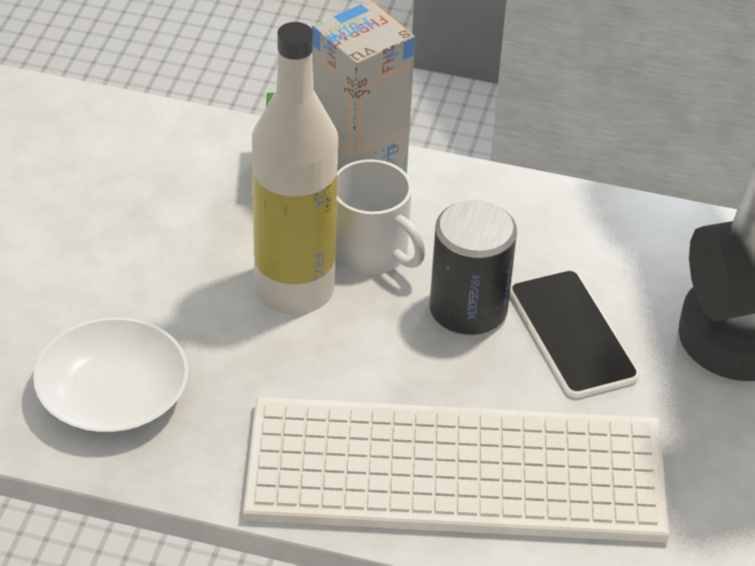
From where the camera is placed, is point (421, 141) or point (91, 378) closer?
point (91, 378)

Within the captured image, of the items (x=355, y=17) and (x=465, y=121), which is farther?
(x=465, y=121)

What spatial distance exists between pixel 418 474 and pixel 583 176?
159.6 cm

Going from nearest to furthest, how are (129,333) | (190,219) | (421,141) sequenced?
(129,333) → (190,219) → (421,141)

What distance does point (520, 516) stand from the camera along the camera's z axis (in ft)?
5.232

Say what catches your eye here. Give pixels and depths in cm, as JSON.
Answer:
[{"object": "keyboard", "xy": [456, 470], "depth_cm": 162.9}, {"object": "bowl", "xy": [110, 374], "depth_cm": 170.7}]

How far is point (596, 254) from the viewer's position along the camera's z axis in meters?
1.843

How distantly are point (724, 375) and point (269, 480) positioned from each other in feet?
1.419

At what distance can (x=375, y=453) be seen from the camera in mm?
1636

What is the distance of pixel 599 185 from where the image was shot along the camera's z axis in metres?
1.915

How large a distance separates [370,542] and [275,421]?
14.4 centimetres

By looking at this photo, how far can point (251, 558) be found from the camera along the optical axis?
2.727m

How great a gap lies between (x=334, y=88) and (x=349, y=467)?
14.69 inches

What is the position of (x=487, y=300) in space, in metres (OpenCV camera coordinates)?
(0.100, 0.016, 1.727)

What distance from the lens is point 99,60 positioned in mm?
3514

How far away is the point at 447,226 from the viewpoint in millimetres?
1704

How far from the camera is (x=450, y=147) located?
337.4 cm

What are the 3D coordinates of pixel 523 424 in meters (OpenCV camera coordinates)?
(0.129, 0.124, 1.669)
